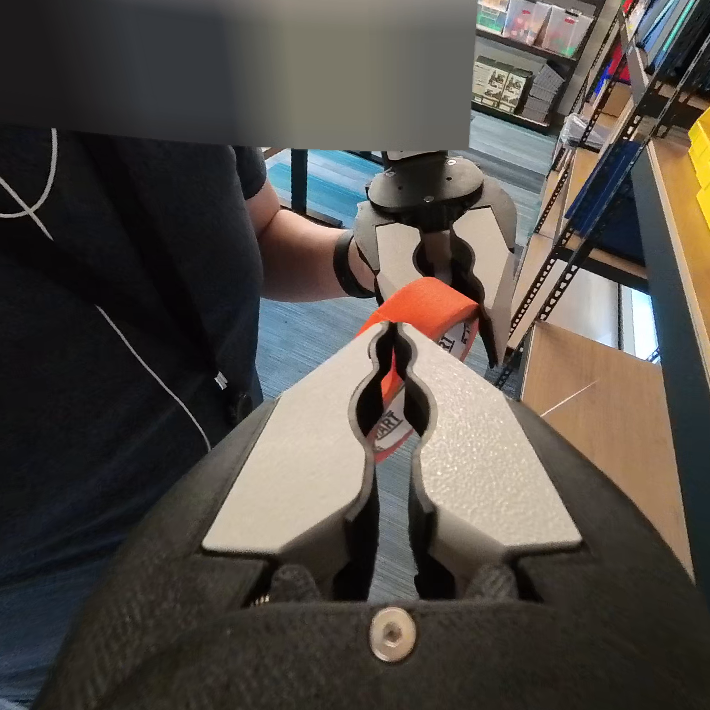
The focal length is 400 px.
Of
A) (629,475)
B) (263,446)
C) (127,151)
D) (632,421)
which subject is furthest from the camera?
(632,421)

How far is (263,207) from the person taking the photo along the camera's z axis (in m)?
0.427

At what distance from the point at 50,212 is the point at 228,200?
121 millimetres

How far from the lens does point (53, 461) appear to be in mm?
223

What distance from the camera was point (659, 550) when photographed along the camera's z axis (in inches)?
2.28

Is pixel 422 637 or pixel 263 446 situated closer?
pixel 422 637

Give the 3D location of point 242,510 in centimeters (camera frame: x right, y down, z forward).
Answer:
(-1.9, 2.8, 7.3)

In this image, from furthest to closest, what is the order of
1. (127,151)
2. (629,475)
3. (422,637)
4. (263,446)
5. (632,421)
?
(632,421), (629,475), (127,151), (263,446), (422,637)

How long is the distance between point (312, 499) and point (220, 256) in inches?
10.40

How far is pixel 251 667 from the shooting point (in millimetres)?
49

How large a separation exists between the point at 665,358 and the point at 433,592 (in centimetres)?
35.4

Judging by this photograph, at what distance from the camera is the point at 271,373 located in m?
1.726

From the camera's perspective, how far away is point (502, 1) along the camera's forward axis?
12.091 ft

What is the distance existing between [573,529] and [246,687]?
5.2 centimetres

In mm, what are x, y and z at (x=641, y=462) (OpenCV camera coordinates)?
(671, 252, 849)

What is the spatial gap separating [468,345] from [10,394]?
0.214m

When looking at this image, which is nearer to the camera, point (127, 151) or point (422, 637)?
point (422, 637)

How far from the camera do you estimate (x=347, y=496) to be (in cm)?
7.3

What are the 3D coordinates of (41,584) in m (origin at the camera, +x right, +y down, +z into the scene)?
(-0.190, 0.142, 0.267)

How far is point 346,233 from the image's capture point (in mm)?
390

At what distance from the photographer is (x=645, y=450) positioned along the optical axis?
87.0cm

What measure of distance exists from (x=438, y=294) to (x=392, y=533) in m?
1.358
